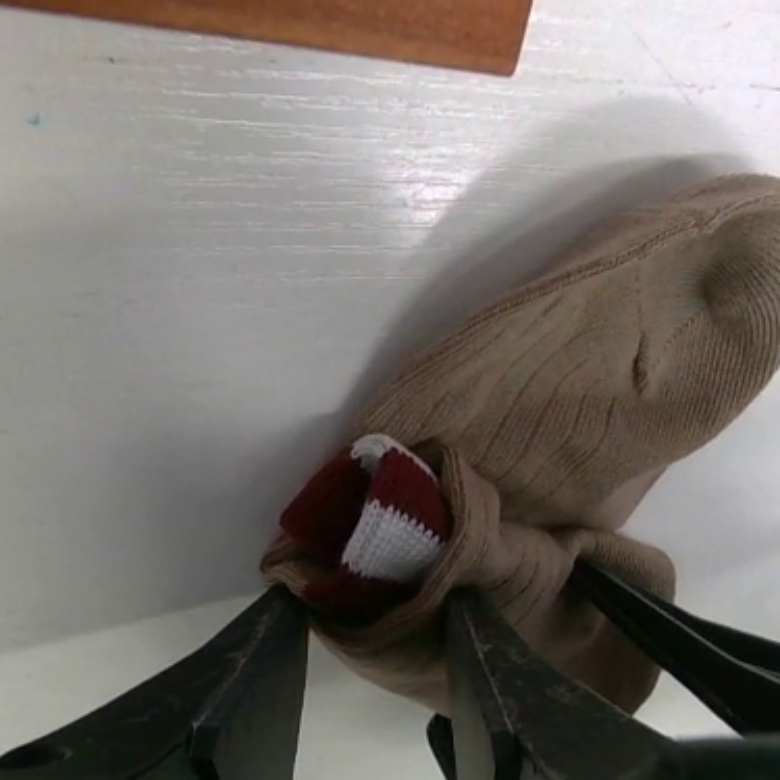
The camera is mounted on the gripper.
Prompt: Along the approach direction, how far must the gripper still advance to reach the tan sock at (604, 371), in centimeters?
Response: 3.0cm ahead.

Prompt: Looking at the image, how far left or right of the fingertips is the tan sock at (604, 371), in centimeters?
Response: Roughly 4.2cm to the right for the tan sock at (604, 371).

